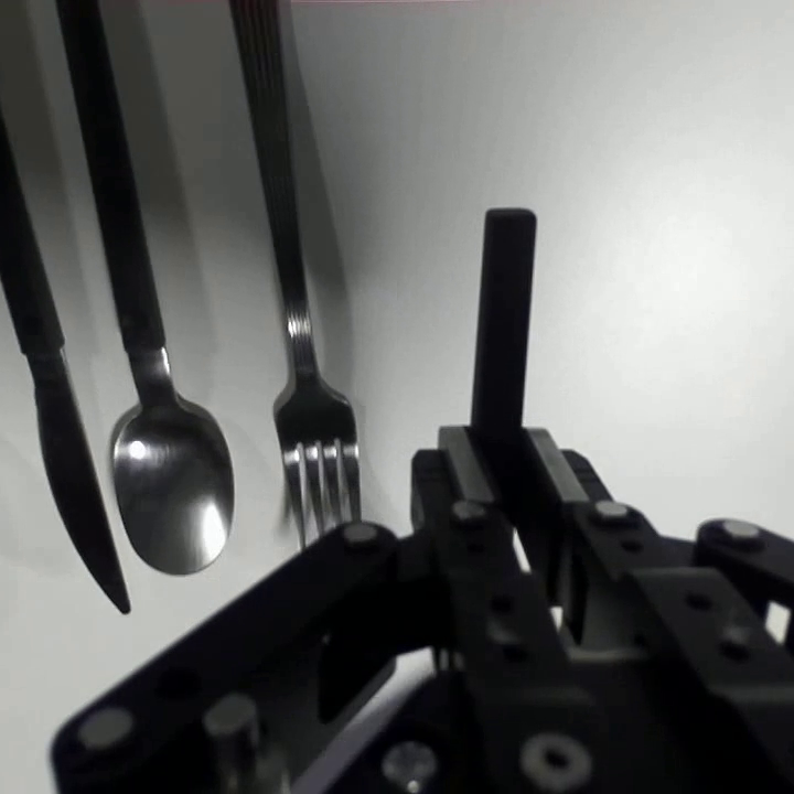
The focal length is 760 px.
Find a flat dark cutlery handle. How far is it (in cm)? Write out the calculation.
Position in the image: (505, 314)
Endpoints: (495, 440), (511, 208)
Apparent size = sqrt((511 - 495)^2 + (440 - 208)^2) = 233 px
Actual size ≈ 4.9 cm
Distance from the camera = focal length * actual size / apparent size = 760 * 4.9 / 233 = 16.0 cm
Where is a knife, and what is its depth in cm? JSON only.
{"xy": [4, 243], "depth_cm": 22.5}
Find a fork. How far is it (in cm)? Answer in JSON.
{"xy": [286, 231], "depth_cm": 22.7}
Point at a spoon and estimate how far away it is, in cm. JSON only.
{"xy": [172, 485], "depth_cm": 24.6}
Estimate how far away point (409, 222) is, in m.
0.227
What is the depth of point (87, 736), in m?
0.082
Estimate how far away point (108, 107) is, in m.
0.211
